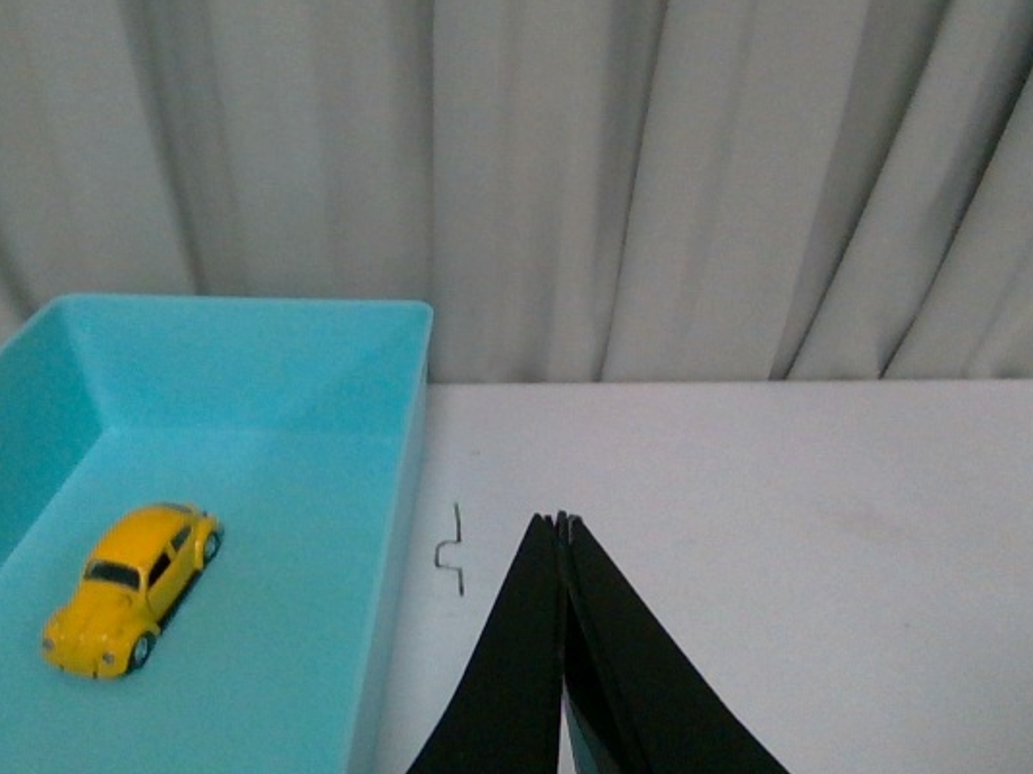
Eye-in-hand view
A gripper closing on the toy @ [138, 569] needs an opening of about 4.7 cm.
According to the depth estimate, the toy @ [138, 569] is 37.4 cm from the camera.
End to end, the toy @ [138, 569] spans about 9.4 cm.
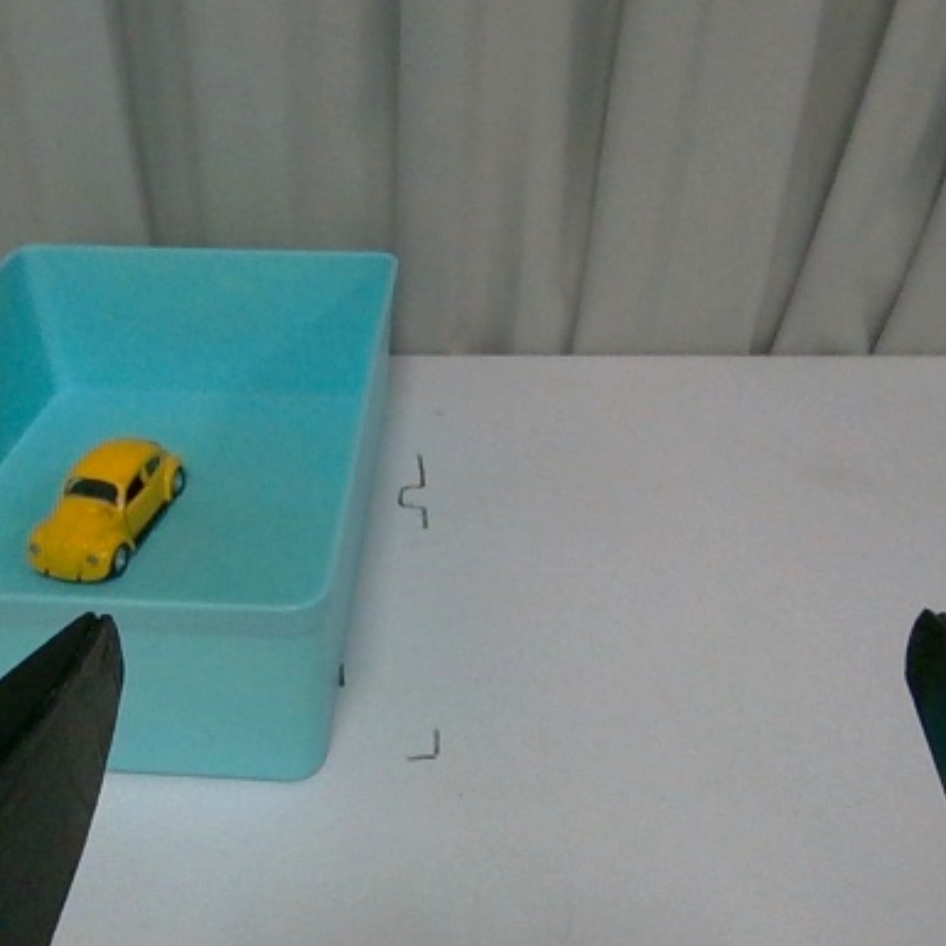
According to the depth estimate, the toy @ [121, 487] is 48.0 cm from the camera.
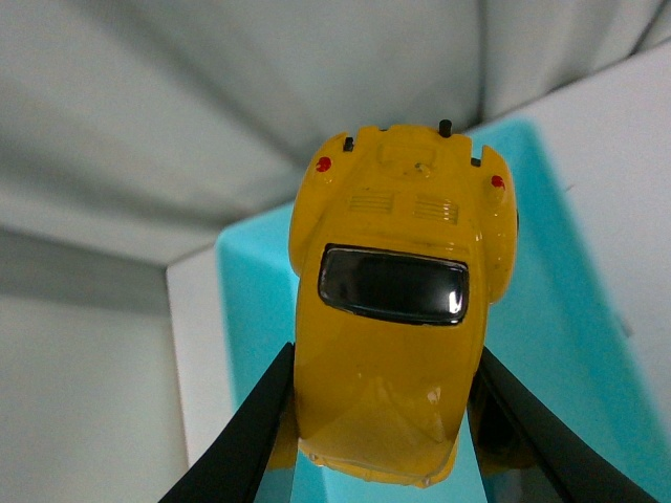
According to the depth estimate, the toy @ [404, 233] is 7.7 cm from the camera.
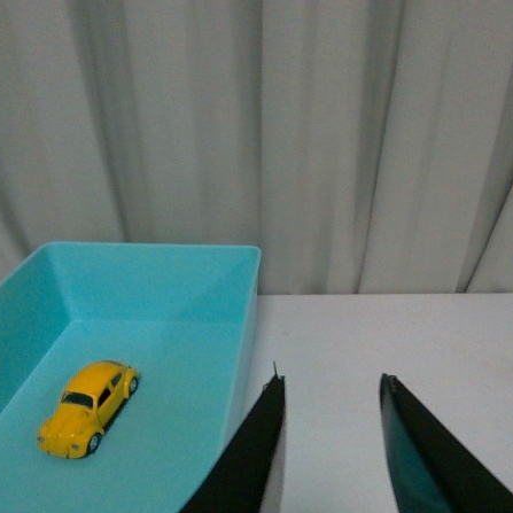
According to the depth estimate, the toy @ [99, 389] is 39.7 cm from the camera.
